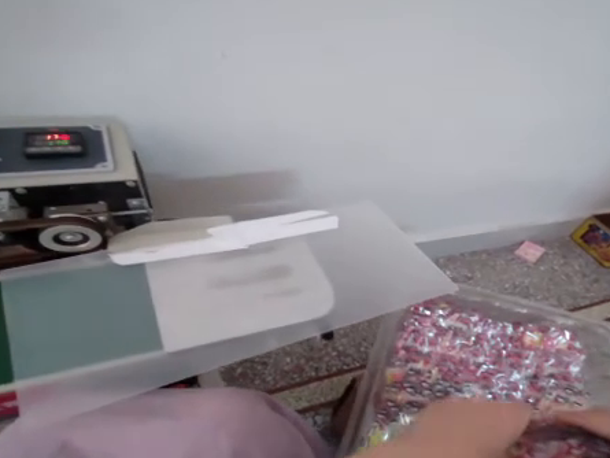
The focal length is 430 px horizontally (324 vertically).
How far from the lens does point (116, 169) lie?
47.2 centimetres

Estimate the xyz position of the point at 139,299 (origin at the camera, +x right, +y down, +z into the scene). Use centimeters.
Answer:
(-15.1, 8.9, 42.5)

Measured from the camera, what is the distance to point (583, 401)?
50.2cm

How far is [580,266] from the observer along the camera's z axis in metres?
1.198

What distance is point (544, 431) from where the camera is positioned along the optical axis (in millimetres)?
299

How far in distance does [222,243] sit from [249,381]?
53.5 cm

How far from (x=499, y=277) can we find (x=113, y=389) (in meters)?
1.054

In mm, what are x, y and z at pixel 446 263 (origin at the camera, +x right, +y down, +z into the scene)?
(404, 128, 1166)

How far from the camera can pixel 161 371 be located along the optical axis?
1.205 feet

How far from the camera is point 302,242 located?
48.6 cm

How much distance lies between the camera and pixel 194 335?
39.0 centimetres

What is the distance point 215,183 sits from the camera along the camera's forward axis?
0.807 m

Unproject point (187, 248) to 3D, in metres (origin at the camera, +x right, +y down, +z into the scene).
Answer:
(-0.120, 0.029, 0.478)

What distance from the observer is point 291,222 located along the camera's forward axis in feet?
1.674
